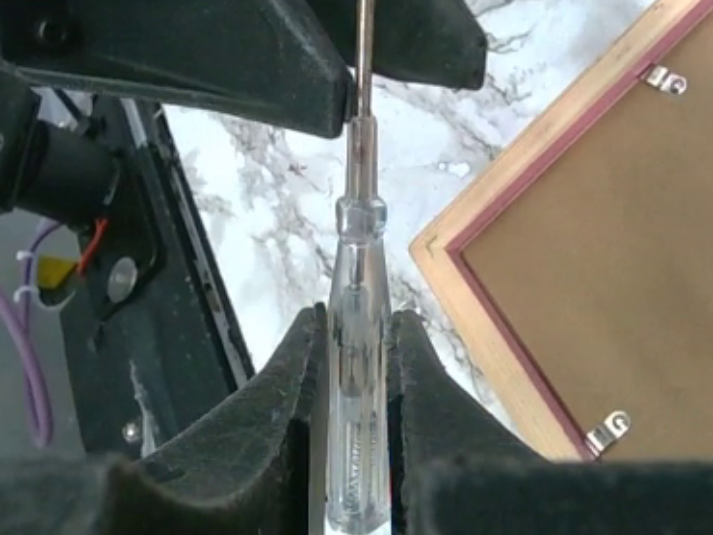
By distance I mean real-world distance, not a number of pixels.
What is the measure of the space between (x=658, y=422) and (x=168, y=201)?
348 millimetres

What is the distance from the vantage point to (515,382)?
281 millimetres

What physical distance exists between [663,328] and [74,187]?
0.399 metres

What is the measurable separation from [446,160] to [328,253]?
0.080 meters

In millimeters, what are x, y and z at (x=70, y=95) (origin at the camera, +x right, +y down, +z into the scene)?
(-233, -141, 622)

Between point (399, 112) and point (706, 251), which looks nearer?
point (706, 251)

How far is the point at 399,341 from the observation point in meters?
0.123

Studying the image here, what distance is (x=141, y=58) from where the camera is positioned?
6.01 inches

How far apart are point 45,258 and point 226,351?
0.774 feet

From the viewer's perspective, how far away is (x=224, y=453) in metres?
0.082

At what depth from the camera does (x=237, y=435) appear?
0.286ft

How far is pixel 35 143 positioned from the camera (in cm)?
49.0

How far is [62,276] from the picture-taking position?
22.18 inches

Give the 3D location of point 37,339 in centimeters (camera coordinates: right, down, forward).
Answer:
(-23.1, 5.2, 56.4)

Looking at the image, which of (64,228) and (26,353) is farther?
(64,228)

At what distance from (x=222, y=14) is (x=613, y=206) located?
192 mm

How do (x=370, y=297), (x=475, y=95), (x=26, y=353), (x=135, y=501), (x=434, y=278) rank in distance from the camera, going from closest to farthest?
1. (x=135, y=501)
2. (x=370, y=297)
3. (x=434, y=278)
4. (x=475, y=95)
5. (x=26, y=353)

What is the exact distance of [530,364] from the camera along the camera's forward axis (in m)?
0.288

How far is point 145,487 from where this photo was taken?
0.042 metres

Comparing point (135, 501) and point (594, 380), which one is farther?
point (594, 380)

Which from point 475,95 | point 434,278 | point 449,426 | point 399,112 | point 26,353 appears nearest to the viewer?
point 449,426

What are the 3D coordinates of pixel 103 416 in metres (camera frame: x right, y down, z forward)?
(-0.157, 0.092, 0.482)

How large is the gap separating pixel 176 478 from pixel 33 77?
11.6 cm
